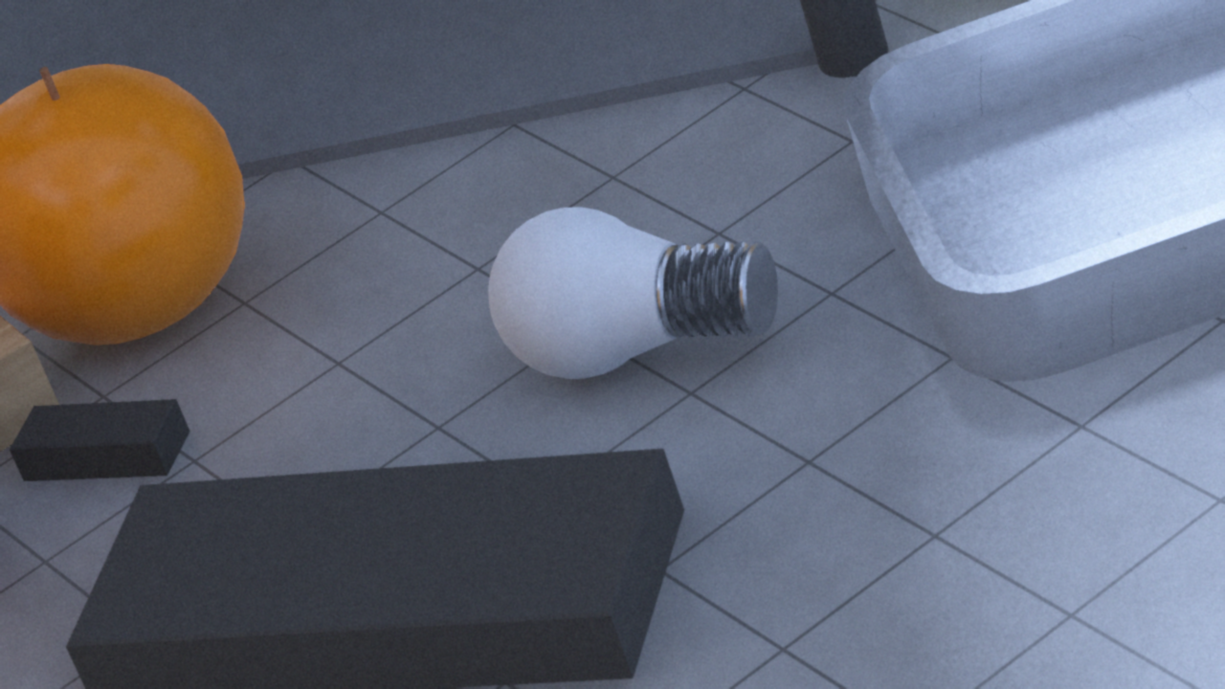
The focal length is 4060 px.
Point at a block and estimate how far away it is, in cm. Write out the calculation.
Location: (100, 440)
Edges: (11, 445), (187, 436)
Apparent size = √((187 − 11)² + (445 − 436)²) = 176 px
True size ≈ 5.0 cm
Distance from the camera = focal length × true size / apparent size = 4060 × 5.0 / 176 = 115.3 cm
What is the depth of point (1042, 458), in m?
1.041
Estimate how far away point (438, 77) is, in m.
1.257
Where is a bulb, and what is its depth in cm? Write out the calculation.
Location: (619, 292)
Edges: (491, 313), (764, 246)
Apparent size = √((764 − 491)² + (313 − 246)²) = 281 px
True size ≈ 7.7 cm
Distance from the camera = focal length × true size / apparent size = 4060 × 7.7 / 281 = 111.3 cm
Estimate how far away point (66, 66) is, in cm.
132.5
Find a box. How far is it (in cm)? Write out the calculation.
Location: (386, 577)
Edges: (91, 592), (668, 562)
Apparent size = √((668 − 91)² + (592 − 562)²) = 578 px
True size ≈ 15.3 cm
Distance from the camera = focal length × true size / apparent size = 4060 × 15.3 / 578 = 107.5 cm
